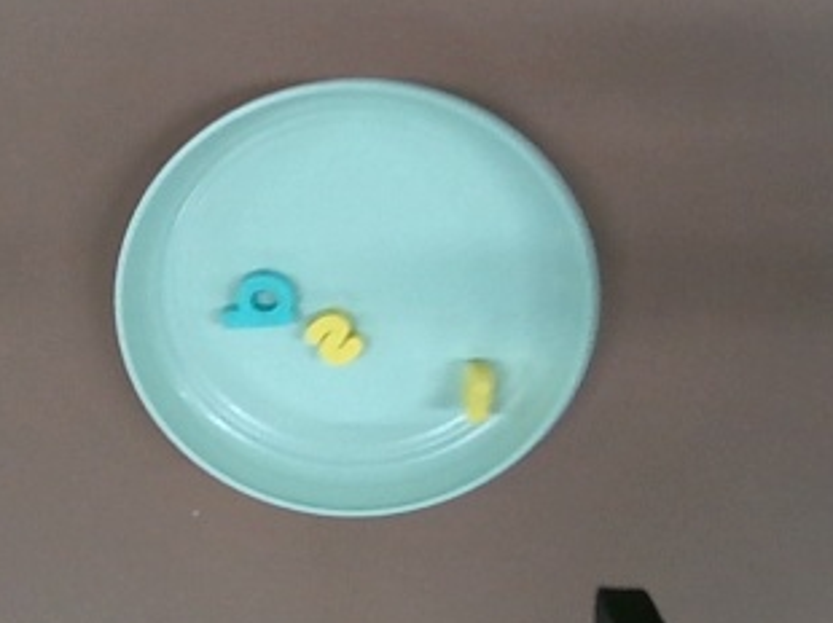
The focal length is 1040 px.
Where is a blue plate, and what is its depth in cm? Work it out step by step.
Position in the image: (380, 202)
Edges: (116, 298), (597, 298)
Span in the image = 597 - 116 = 481 px
Physical span ≈ 19.9 cm
Distance = focal length · physical span / span in the image = 1040 · 19.9 / 481 = 43.0 cm
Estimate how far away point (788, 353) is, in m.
0.465
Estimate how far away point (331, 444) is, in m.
0.474
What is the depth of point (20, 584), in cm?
51.5
